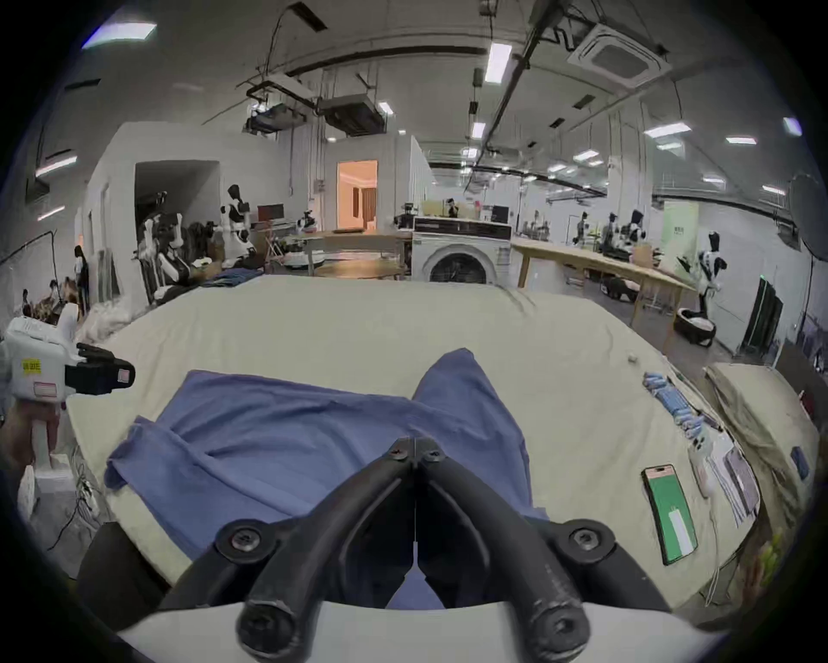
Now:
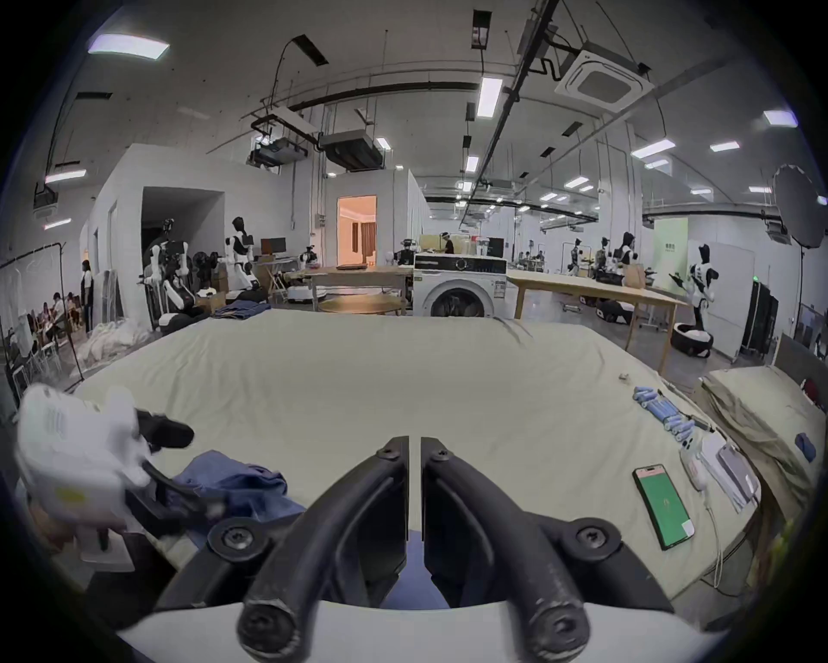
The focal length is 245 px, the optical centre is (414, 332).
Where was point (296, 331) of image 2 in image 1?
[286, 298]
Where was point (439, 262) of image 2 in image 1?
[440, 225]
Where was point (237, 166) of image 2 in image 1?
[233, 135]
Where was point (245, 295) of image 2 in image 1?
[241, 262]
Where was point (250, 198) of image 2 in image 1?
[247, 166]
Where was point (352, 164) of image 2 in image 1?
[353, 129]
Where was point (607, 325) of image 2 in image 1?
[611, 302]
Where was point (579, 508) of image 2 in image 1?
[586, 505]
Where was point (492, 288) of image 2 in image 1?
[495, 255]
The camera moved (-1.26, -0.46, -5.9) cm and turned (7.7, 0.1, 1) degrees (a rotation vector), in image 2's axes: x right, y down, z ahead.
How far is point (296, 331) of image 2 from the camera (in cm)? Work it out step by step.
In image 1: (286, 298)
Lens distortion: too large to triangulate
Estimated depth: about 88.4 cm
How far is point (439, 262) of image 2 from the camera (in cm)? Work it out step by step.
In image 1: (440, 225)
Lens distortion: small
Corrected for the turn = (440, 225) rotated by (-7.7, -0.1, -1) degrees = (437, 262)
Parallax in x = 437 - 439 = -2 px, too small to triangulate
Estimated depth: about 144.6 cm
